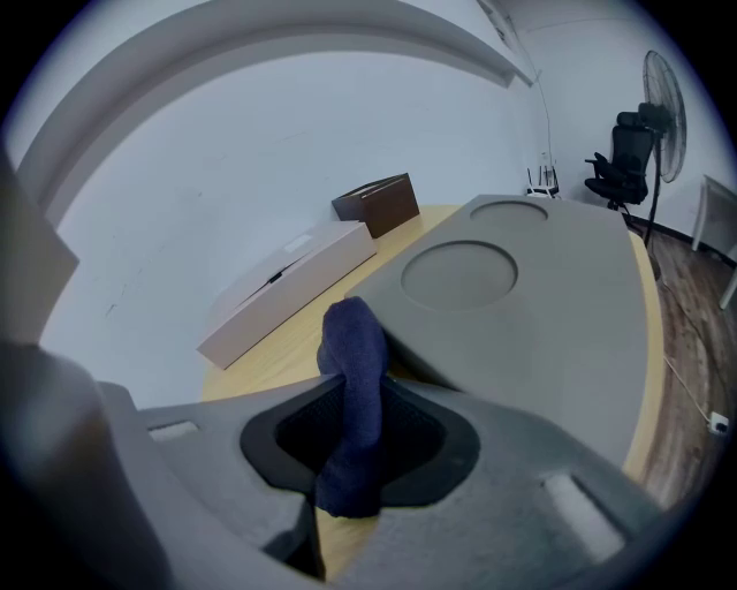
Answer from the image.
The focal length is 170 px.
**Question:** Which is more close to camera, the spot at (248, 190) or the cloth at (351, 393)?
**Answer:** cloth at (351, 393)

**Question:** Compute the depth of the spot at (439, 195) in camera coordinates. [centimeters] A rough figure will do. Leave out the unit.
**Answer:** 63

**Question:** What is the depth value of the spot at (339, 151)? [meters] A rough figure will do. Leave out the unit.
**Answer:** 0.41

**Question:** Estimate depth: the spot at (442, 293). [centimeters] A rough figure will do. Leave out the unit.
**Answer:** 10

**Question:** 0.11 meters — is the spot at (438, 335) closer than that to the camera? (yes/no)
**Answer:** yes

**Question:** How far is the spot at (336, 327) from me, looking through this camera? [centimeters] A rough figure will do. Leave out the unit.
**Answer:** 11

